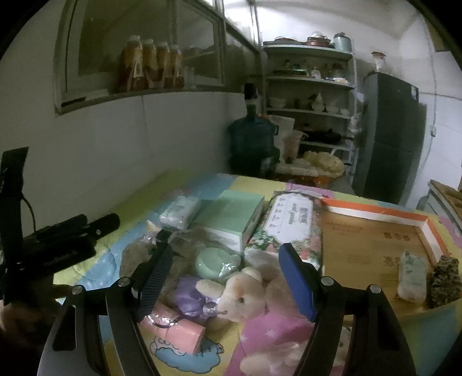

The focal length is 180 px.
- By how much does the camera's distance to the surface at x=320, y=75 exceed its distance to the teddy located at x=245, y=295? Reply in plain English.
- Around 130.2 centimeters deeper.
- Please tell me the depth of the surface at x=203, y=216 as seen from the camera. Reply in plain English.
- Maybe 22.0 centimeters.
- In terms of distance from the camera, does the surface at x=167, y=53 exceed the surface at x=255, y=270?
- Yes.
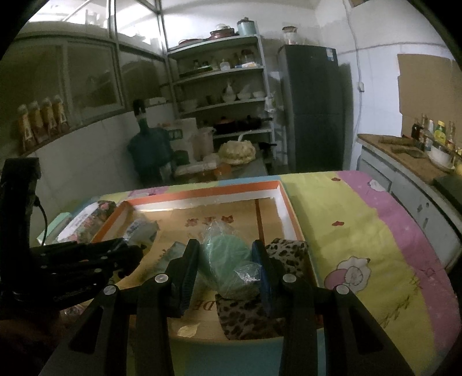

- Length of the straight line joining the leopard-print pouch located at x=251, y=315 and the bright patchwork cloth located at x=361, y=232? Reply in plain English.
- ~18.0 centimeters
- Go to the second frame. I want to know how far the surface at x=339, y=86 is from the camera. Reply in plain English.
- Somewhere near 126.1 centimeters.
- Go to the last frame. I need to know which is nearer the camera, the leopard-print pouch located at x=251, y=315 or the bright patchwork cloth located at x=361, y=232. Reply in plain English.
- It looks like the leopard-print pouch is nearer.
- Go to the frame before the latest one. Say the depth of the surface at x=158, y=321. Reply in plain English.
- Depth: 13.1 centimeters.
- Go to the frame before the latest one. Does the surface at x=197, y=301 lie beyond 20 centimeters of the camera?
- No.
